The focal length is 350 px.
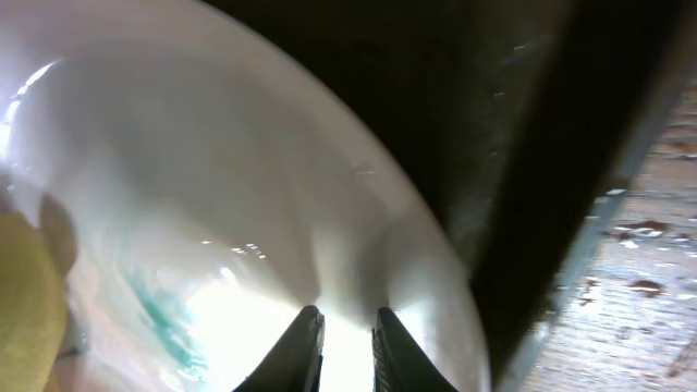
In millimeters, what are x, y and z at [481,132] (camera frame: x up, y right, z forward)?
(14, 30, 78)

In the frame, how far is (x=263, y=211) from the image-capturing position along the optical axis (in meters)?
0.102

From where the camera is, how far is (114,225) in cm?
12.4

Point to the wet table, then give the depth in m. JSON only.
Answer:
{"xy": [653, 284], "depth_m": 0.079}

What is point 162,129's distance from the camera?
4.02 inches

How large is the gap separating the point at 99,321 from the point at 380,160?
0.137m

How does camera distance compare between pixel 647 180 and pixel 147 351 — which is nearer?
pixel 647 180

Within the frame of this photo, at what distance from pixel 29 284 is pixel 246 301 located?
0.063 metres

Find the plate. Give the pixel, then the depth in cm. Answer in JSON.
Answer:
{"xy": [218, 163], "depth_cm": 10.0}

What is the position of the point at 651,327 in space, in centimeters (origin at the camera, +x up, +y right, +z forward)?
(-3.1, 7.3, 8.3)

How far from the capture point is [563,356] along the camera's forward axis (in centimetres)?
9.3

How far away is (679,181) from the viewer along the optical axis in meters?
0.070

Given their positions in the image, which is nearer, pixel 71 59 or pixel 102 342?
pixel 71 59

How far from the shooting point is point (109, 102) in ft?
0.344

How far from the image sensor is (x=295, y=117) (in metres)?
0.087

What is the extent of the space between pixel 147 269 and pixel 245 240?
0.048m

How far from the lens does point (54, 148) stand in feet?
0.391

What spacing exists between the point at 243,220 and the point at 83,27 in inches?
2.70

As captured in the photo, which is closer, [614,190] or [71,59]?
[614,190]
